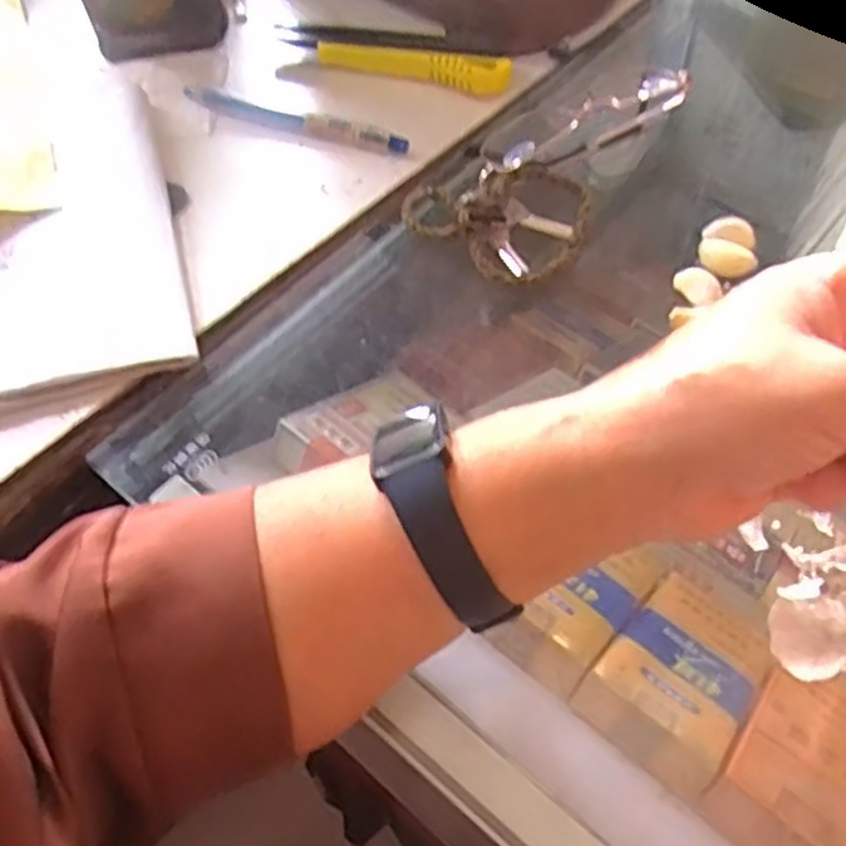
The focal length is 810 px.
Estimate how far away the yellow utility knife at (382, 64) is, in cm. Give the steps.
Edge pixels: (281, 41), (512, 64)
True span across the line of sight ~ 13.1 cm
Span in pixels = sqrt((512 - 281)**2 + (64 - 41)**2) = 232 px
Distance = focal length * true span / span in pixels = 810 * 13.1 / 232 = 45.7 cm
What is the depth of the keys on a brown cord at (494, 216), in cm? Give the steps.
Edge pixels: (400, 214), (590, 214)
True span across the line of sight ~ 9.2 cm
Span in pixels = 590 - 400 = 190 px
Distance = focal length * true span / span in pixels = 810 * 9.2 / 190 = 39.2 cm
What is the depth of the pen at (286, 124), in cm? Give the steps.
Edge pixels: (186, 96), (409, 149)
True span across the line of sight ~ 12.6 cm
Span in pixels = sqrt((409 - 186)**2 + (149 - 96)**2) = 229 px
Distance = focal length * true span / span in pixels = 810 * 12.6 / 229 = 44.6 cm
